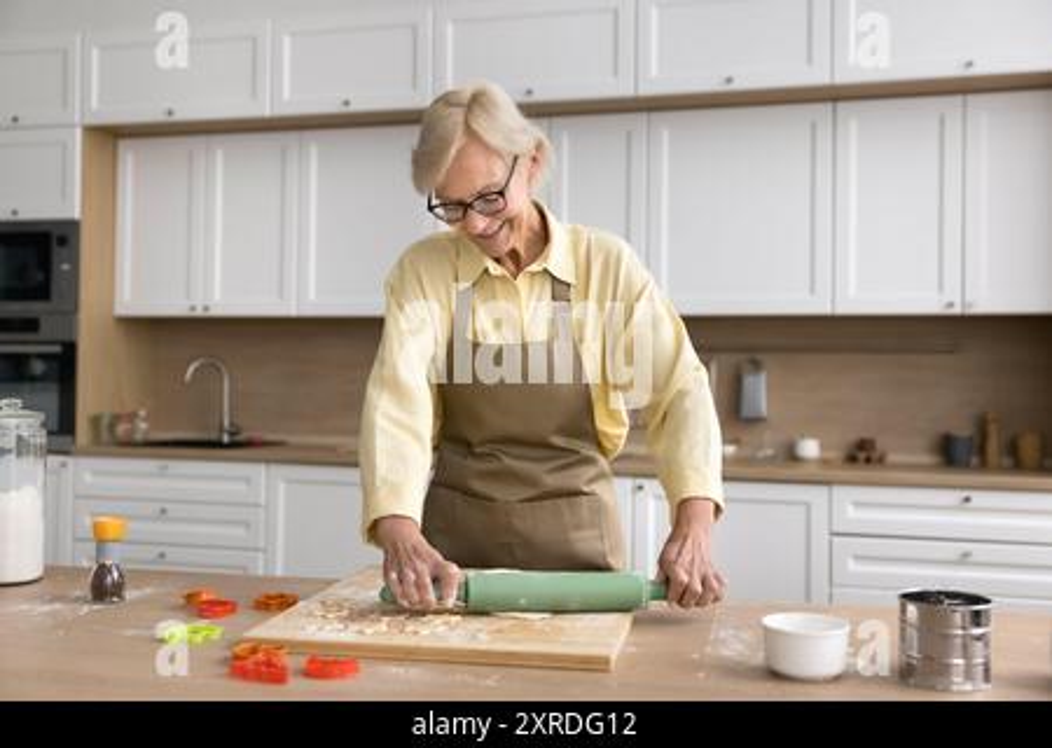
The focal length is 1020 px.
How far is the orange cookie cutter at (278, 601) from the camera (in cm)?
163.4
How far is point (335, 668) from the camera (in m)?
1.249
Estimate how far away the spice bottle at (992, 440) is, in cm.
353.5
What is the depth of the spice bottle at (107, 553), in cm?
166.3
